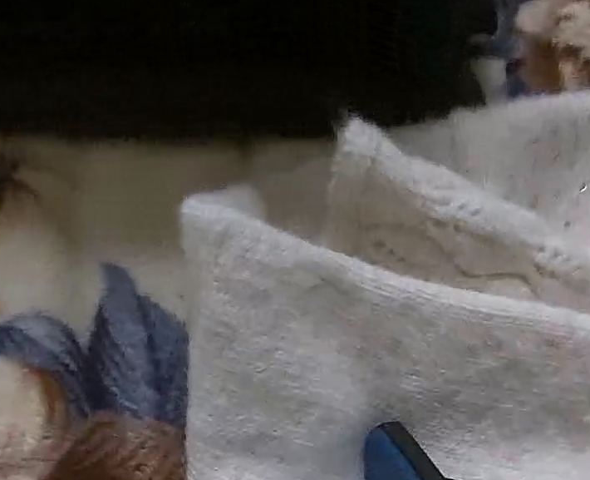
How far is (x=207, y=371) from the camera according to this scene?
0.108 metres

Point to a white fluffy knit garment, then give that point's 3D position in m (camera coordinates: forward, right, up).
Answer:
(494,382), at (0.116, 0.051, -0.033)

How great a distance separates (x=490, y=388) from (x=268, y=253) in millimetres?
64

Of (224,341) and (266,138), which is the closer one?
(224,341)

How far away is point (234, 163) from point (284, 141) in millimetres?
19

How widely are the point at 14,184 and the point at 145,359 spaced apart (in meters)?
0.079

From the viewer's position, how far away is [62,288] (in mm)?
141

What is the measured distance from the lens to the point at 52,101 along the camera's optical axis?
0.159m

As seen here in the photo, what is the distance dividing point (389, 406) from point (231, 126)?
0.333 ft

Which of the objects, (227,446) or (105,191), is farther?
(105,191)

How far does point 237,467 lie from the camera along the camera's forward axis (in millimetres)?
106

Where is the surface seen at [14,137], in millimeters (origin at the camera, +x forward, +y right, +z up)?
(162, -99, 39)

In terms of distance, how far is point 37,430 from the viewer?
0.124 meters

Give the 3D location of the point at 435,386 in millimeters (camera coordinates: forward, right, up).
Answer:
(116, 35, -34)

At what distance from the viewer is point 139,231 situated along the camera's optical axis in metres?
0.151

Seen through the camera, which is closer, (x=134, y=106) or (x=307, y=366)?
(x=307, y=366)

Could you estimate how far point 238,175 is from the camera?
0.161 meters

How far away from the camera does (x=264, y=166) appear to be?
6.42 inches
